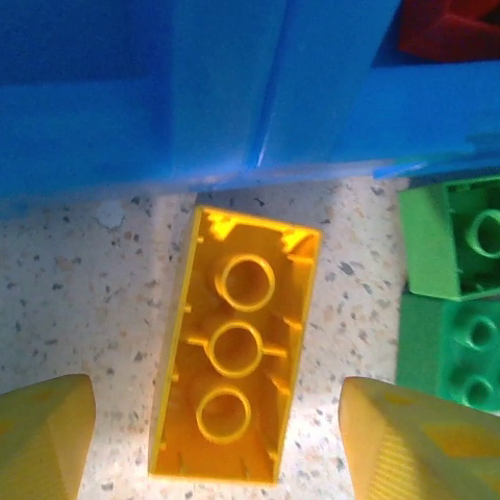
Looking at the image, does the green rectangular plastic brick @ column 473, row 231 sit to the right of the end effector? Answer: Yes.
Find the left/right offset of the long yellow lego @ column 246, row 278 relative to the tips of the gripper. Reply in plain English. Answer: In the left-right direction, the long yellow lego @ column 246, row 278 is displaced from the claw by 7 mm to the right.
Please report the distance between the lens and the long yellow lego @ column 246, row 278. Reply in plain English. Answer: From the look of it, the long yellow lego @ column 246, row 278 is 103 mm from the camera.
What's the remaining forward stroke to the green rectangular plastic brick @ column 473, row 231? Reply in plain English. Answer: Looking down the gripper's axis, the fingertips are behind the green rectangular plastic brick @ column 473, row 231 by 32 mm.
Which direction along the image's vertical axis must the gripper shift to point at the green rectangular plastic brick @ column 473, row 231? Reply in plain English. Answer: The gripper, to aim squarely at the green rectangular plastic brick @ column 473, row 231, must move in the image up.
